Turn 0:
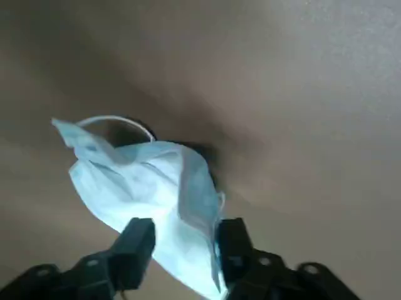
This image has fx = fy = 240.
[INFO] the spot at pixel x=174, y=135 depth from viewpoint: 17 cm
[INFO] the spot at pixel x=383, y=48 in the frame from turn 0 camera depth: 13 cm
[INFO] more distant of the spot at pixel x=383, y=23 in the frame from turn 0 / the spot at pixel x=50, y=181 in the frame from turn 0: The spot at pixel x=50, y=181 in the frame from turn 0
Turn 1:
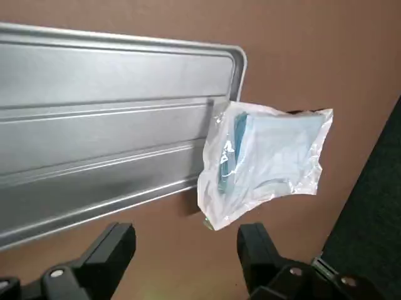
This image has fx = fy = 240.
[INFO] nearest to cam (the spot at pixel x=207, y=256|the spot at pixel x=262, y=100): The spot at pixel x=262, y=100
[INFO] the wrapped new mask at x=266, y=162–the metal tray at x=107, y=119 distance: 19 cm
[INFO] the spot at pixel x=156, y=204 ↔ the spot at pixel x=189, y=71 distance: 14 cm
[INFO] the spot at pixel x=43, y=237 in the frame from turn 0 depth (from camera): 27 cm
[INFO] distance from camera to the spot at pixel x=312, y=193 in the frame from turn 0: 19 cm
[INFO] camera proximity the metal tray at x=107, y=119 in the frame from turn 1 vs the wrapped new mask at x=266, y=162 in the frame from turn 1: The metal tray
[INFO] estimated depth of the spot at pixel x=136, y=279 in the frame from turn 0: 11 cm
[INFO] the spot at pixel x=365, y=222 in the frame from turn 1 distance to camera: 70 cm
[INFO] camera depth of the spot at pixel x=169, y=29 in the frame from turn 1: 18 cm
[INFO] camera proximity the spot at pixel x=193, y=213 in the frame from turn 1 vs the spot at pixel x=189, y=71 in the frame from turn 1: The spot at pixel x=189, y=71 in the frame from turn 1
